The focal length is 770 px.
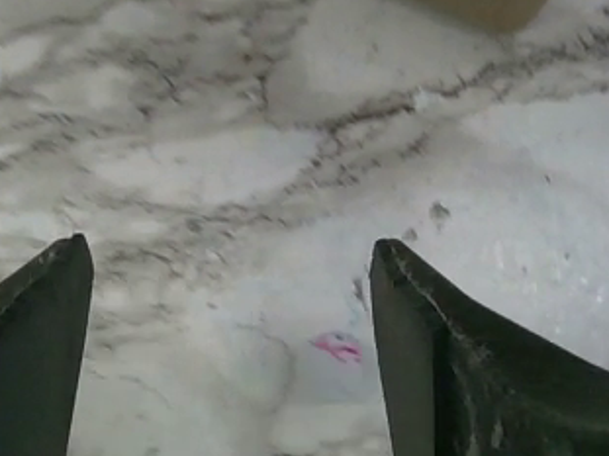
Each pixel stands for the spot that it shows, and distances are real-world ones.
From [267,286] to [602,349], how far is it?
103 mm

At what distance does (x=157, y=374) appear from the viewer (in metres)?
0.247

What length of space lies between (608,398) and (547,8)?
8.03 inches

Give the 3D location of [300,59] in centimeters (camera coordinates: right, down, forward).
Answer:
(-0.1, -5.7, 25.8)

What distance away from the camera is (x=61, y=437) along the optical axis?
125 millimetres

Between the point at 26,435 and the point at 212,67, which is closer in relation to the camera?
the point at 26,435

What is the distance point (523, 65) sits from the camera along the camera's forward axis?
25.1 cm

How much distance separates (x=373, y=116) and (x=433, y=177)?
0.028 metres

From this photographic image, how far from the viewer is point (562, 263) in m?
0.242

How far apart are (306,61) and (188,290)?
86 millimetres

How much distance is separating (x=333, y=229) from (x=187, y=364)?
0.063 meters

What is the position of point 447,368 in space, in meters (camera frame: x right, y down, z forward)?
(0.016, 0.016, 0.092)

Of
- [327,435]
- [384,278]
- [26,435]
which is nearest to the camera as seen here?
[26,435]

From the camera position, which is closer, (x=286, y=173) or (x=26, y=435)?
(x=26, y=435)

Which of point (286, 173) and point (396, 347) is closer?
point (396, 347)

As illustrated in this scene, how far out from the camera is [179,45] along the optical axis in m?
0.262

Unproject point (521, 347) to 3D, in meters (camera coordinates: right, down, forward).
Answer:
(0.026, 0.014, 0.094)

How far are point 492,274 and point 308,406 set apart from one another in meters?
0.070

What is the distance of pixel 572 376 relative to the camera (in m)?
0.085

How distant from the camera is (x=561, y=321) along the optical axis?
9.43 inches

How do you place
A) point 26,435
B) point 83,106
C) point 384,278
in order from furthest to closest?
1. point 83,106
2. point 384,278
3. point 26,435

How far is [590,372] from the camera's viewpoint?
8.7 cm

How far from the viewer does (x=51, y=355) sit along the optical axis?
0.121 metres
